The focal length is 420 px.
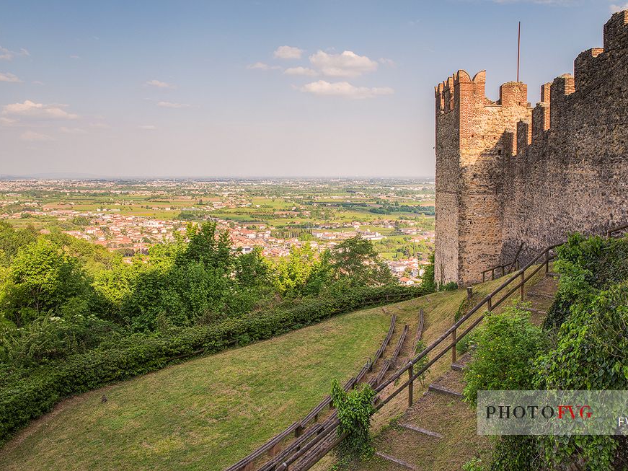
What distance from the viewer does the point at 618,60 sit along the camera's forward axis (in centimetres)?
977

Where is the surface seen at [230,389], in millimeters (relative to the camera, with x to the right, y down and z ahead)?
(-2634, 4849, 13284)

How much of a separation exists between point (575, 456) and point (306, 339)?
44.9 ft

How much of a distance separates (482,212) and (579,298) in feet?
39.1

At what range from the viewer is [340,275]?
95.3 feet

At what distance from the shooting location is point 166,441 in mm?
10598

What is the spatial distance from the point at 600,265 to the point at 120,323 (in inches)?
812

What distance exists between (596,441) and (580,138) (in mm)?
9983

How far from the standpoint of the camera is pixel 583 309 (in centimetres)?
457

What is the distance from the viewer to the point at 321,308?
2031cm

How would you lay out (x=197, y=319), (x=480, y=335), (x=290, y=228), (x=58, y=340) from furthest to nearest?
(x=290, y=228), (x=197, y=319), (x=58, y=340), (x=480, y=335)

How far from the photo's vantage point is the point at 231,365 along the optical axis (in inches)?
598

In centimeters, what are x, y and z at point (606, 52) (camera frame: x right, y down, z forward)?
(687, -431, 1014)

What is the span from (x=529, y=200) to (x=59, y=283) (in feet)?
73.7

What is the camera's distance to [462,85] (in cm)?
1650

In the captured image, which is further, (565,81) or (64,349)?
(64,349)

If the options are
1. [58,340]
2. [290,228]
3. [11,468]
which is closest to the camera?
[11,468]

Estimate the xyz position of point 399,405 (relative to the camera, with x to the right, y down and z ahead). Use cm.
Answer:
(160, 318, 797)

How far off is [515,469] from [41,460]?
424 inches

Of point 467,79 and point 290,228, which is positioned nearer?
point 467,79

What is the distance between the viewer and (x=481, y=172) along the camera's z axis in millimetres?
16698

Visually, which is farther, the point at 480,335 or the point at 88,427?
the point at 88,427

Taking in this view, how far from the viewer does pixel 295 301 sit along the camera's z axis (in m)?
21.7
